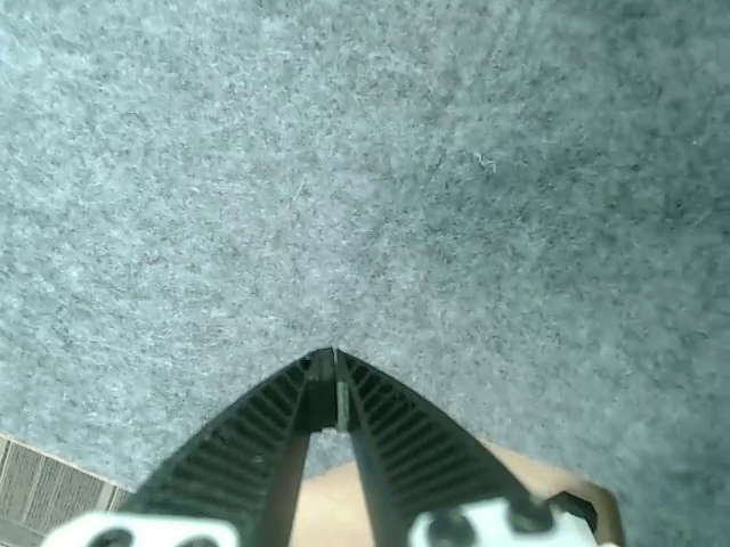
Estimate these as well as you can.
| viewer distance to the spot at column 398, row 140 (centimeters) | 17.1 |
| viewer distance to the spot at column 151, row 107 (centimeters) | 17.5 |
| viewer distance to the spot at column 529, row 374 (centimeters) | 18.8 |
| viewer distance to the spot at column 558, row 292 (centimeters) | 18.0 |
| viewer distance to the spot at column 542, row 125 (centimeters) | 16.7 |
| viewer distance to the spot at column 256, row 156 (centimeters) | 17.7 |
